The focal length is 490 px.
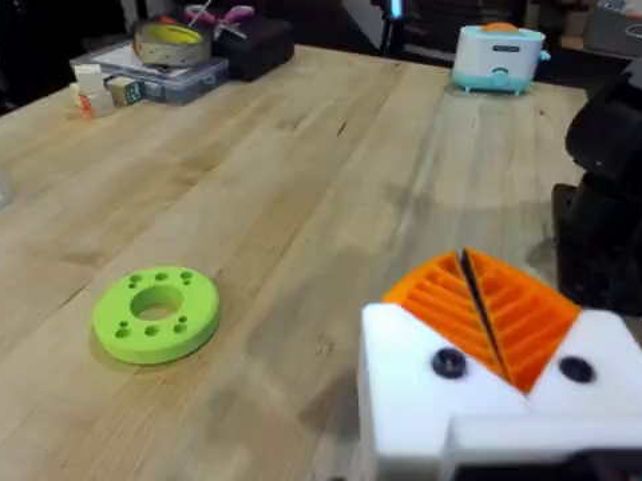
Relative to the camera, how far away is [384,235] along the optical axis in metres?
0.478

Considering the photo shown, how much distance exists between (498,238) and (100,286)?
367mm

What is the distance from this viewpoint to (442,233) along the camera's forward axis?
19.12 inches

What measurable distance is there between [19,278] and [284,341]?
0.230m

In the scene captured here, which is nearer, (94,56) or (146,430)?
(146,430)

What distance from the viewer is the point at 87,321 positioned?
1.237 ft

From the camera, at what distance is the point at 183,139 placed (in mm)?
624

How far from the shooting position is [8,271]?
418mm

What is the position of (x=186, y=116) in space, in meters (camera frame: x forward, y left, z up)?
(0.680, 0.183, 0.169)

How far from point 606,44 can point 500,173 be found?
134.4cm

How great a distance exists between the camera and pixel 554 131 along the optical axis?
693mm

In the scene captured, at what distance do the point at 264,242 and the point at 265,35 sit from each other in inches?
18.73

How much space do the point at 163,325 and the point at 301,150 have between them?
12.88 inches

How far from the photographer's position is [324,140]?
0.637 metres

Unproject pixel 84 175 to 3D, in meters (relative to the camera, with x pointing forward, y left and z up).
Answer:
(0.547, 0.258, 0.071)

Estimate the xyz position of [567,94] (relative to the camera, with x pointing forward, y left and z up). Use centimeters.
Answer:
(82.3, -42.6, 25.2)

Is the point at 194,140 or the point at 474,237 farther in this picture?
the point at 194,140

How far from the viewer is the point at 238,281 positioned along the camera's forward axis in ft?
1.370

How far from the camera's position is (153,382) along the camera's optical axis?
13.16 inches

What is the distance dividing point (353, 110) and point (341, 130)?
0.243 ft

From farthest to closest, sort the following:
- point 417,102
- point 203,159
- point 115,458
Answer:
point 417,102 > point 203,159 > point 115,458

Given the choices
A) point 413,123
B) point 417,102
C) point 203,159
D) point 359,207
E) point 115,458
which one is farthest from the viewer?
point 417,102

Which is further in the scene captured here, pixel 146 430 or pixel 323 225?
pixel 323 225
